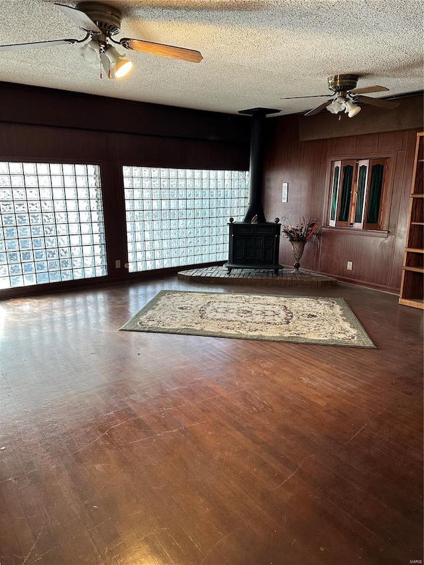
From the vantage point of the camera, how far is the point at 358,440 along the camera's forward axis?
7.57 ft

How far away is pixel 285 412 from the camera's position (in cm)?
258

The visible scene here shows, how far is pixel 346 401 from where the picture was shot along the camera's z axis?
107 inches

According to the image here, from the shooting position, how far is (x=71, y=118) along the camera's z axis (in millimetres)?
5191

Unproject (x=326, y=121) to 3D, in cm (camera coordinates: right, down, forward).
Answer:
(183, -256, 599)

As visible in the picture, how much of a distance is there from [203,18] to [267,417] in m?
2.77

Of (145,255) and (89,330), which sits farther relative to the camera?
(145,255)

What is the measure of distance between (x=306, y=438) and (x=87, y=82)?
4.58 m

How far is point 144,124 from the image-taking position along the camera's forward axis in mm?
5871

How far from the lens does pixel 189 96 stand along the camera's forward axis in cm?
527

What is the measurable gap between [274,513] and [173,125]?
5.80 metres

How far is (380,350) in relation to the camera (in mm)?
3588

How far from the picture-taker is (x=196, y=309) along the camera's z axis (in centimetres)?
469

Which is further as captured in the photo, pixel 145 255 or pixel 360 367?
pixel 145 255

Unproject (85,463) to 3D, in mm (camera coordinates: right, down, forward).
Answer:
(-703, 1011, 2100)

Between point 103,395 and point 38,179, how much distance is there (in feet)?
12.0

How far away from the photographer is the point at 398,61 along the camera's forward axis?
356 cm

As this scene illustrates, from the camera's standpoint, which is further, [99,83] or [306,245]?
[306,245]

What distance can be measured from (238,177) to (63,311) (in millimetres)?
4304

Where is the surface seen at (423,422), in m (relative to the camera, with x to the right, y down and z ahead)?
(1.39, 0.92, 2.48)

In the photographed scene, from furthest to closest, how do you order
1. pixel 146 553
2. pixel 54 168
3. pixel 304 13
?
pixel 54 168 > pixel 304 13 > pixel 146 553

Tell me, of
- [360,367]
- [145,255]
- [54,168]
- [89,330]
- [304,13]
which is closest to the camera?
[304,13]

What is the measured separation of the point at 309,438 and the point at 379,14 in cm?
279
